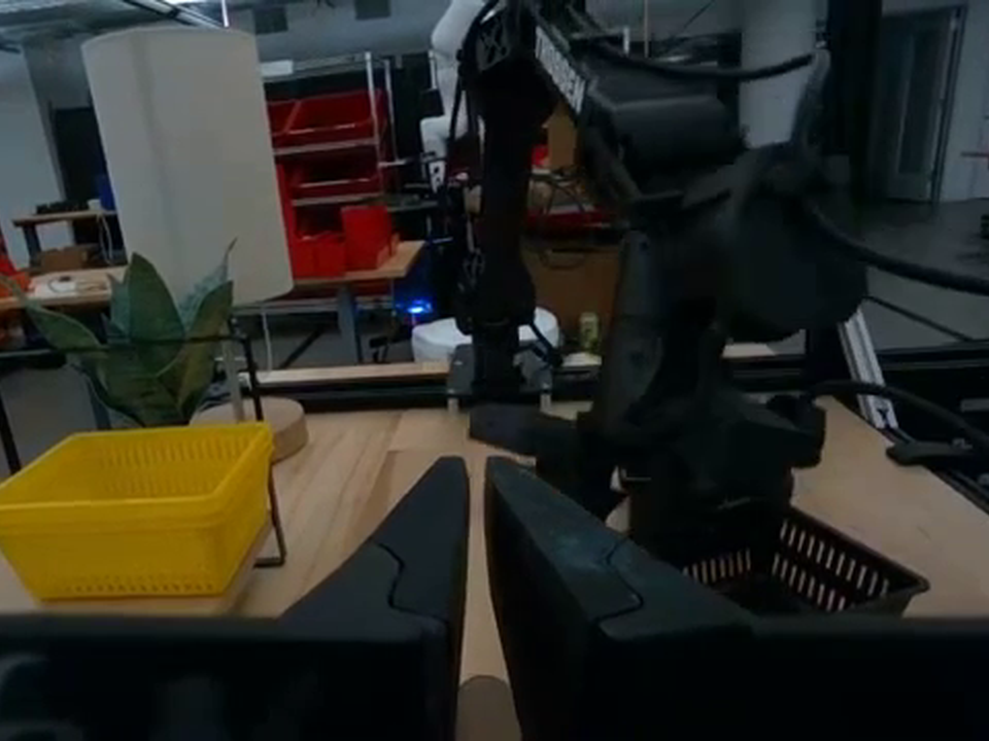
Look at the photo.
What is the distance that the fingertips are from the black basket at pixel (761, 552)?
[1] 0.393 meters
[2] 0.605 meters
1

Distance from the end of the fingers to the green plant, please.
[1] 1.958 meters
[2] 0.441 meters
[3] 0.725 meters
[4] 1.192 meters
2

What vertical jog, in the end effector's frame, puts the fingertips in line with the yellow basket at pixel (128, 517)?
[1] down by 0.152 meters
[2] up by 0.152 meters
1

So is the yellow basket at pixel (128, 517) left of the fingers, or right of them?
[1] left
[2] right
1

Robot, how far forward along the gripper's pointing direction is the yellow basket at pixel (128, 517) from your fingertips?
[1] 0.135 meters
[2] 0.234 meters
2

